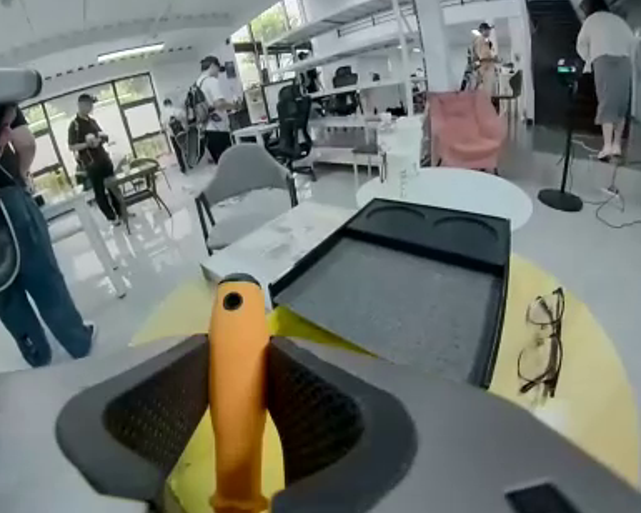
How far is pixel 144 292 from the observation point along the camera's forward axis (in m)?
1.651

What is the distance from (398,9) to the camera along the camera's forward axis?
1.675m

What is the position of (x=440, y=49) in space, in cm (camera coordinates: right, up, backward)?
(132.6, 191.8, -202.3)

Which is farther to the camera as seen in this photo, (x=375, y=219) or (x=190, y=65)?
(x=190, y=65)

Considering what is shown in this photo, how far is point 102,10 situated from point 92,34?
61.2cm

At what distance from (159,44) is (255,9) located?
5.979ft

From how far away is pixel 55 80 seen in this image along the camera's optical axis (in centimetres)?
246.5

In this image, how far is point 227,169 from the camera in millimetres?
1267

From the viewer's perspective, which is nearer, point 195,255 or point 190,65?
point 195,255

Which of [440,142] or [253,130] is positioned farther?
[253,130]

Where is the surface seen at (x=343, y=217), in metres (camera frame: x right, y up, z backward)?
(0.042, 0.068, -0.457)

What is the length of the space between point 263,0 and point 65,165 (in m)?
5.480

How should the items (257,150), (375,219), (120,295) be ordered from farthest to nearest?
(120,295)
(257,150)
(375,219)

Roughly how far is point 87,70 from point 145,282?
531.1 cm

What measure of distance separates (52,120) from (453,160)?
7.112 m

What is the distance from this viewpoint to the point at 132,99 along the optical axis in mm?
3799

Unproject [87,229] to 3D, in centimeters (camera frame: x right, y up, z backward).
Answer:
(-146.1, 12.7, -116.0)

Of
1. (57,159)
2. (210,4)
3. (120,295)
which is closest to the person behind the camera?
(120,295)

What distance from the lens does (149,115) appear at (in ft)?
13.729

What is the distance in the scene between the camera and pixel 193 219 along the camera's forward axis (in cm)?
261.7

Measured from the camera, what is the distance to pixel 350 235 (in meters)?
0.336

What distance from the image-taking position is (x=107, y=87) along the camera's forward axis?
331.6 cm

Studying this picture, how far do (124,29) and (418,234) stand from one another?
4843 millimetres
